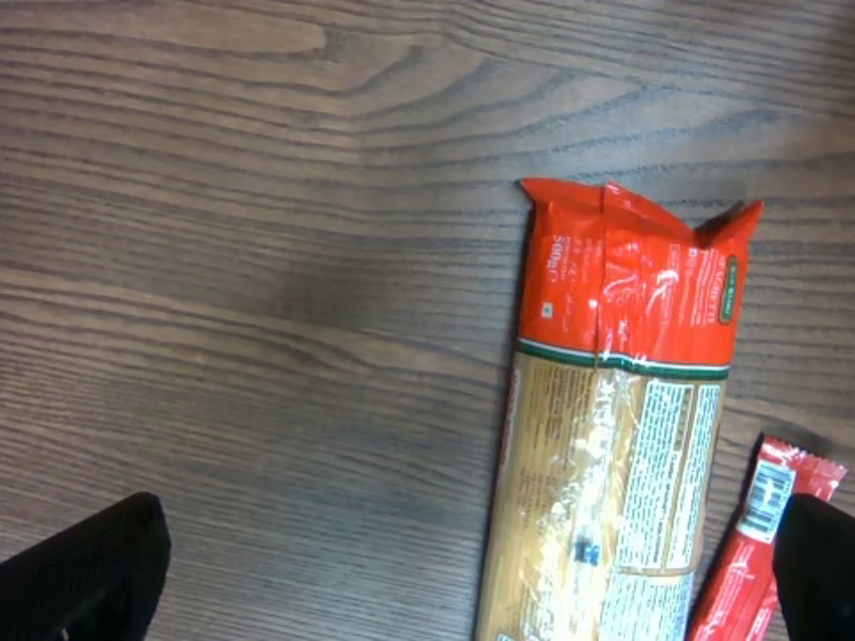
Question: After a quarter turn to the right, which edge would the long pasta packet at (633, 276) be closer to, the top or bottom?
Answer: bottom

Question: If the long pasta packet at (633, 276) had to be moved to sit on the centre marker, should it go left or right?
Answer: left

